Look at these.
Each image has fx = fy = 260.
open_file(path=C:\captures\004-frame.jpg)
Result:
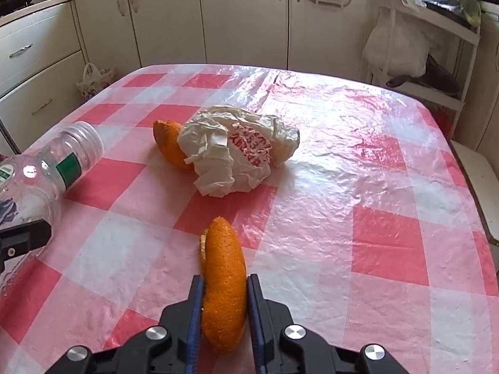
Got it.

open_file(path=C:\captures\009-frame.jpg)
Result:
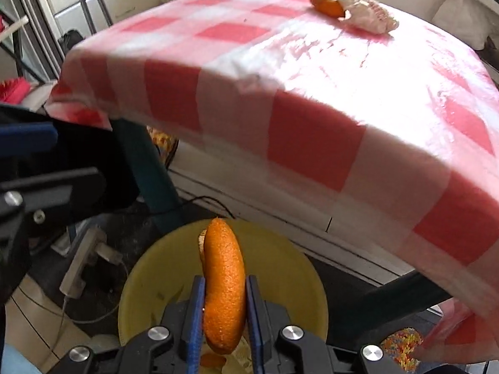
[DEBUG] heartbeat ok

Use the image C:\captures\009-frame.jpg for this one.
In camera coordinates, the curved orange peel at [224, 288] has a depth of 11 centimeters.
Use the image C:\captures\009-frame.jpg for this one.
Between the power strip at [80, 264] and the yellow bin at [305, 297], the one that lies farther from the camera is the power strip.
